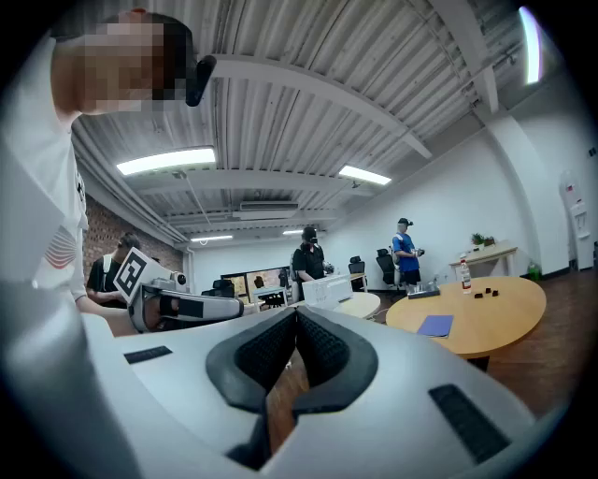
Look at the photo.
Prompt: Which is closer to the camera if you compare point (x=357, y=212) and point (x=388, y=160)?
Response: point (x=388, y=160)

Prompt: How do point (x=296, y=227) and point (x=369, y=289) compare, which is closer to the camera?
Response: point (x=369, y=289)

Prompt: Could you estimate how far point (x=250, y=199) is from the camera (m)? Roughly is fine. Just the number.
Response: 3.3

